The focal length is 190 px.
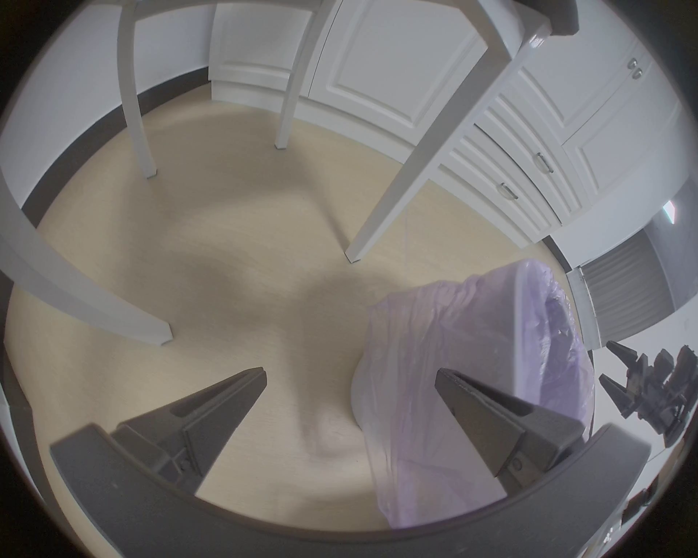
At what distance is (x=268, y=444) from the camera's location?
0.610ft

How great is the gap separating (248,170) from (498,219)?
0.97 metres

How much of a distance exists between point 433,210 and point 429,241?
159 millimetres

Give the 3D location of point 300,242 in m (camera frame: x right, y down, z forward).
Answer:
(-0.085, -0.067, 0.327)

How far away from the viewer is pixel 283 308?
27.1 cm

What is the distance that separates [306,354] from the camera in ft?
0.84

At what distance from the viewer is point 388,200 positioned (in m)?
0.23

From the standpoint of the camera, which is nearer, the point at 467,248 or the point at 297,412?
the point at 297,412

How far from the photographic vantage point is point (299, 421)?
214 millimetres

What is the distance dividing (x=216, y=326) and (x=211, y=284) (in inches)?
2.50

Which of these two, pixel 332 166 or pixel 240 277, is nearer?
pixel 240 277

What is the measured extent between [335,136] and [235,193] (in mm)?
425

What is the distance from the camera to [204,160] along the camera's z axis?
0.32m

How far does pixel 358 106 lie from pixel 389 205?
1.655 feet

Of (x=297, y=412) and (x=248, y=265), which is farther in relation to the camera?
(x=248, y=265)

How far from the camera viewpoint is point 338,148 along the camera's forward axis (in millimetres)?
512

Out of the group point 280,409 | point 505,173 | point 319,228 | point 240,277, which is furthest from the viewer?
point 505,173

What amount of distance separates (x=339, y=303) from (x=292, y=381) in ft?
0.46

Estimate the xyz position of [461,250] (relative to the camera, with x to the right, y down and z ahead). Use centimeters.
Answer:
(34.4, -8.9, 51.6)

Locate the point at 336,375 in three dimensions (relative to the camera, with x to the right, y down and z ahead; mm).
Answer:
(-17, 141, 259)

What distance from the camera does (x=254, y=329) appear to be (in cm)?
24.4

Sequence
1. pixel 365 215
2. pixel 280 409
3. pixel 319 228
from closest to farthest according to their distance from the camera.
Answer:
1. pixel 280 409
2. pixel 319 228
3. pixel 365 215

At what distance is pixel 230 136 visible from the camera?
38.3cm
